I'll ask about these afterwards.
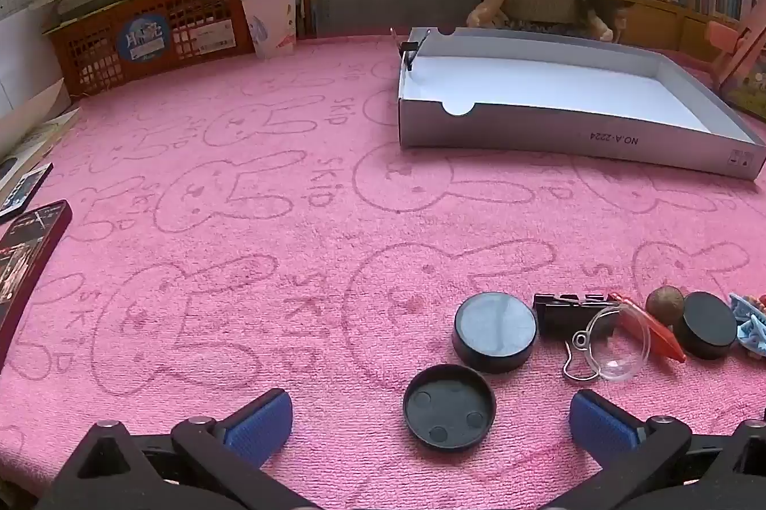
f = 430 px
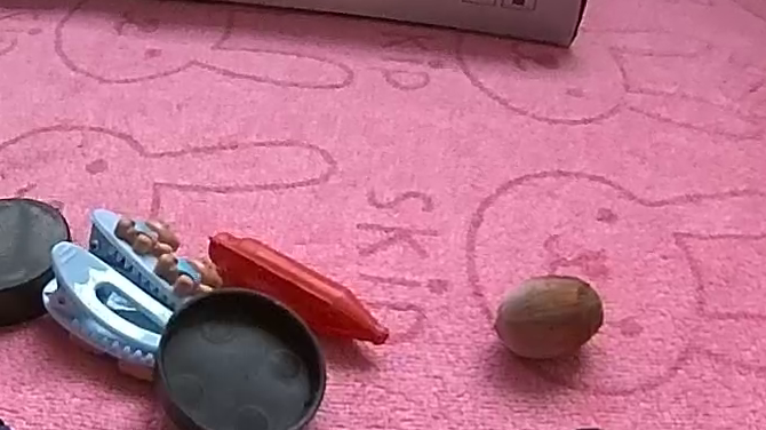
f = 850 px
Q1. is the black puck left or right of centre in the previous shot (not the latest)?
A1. Right

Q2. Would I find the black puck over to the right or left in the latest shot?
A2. Left

